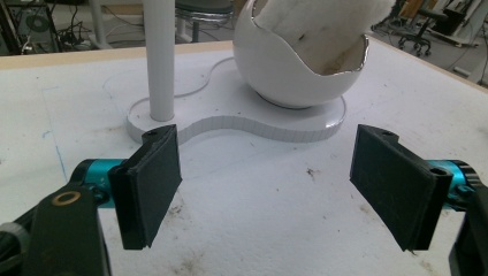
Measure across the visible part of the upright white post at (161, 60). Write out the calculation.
Physical span ≈ 1.9 cm
Edges: (147, 60), (174, 60)
Span in the image = 174 - 147 = 27 px
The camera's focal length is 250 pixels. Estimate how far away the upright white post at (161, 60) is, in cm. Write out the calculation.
Distance from the camera = focal length * physical span / span in the image = 250 * 1.9 / 27 = 17.6 cm
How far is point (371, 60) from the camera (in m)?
0.495
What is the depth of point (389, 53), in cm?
56.0
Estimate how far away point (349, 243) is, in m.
0.176
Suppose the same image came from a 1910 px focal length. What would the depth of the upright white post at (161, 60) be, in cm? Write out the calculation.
Distance from the camera = focal length * physical span / span in the image = 1910 * 1.9 / 27 = 134.4 cm
